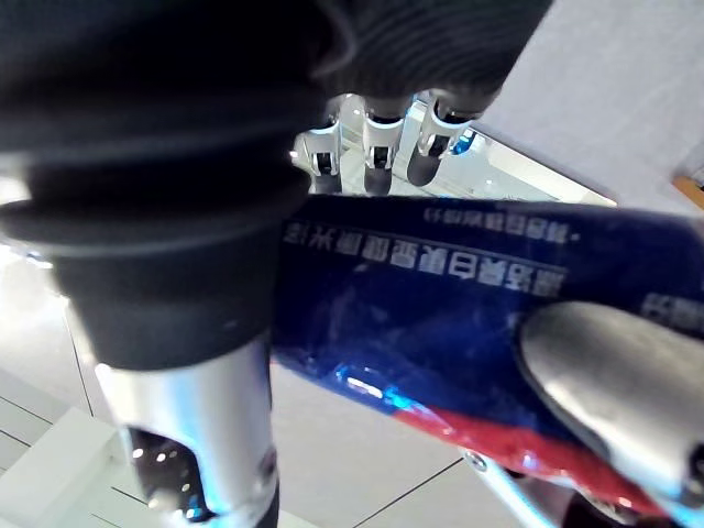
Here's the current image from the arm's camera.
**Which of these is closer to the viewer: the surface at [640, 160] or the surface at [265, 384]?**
the surface at [265, 384]

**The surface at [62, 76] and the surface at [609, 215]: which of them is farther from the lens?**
the surface at [609, 215]

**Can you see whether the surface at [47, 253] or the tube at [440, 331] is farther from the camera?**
the tube at [440, 331]

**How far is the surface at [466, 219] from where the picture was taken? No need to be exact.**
0.08 meters

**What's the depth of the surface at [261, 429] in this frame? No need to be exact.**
0.07 meters

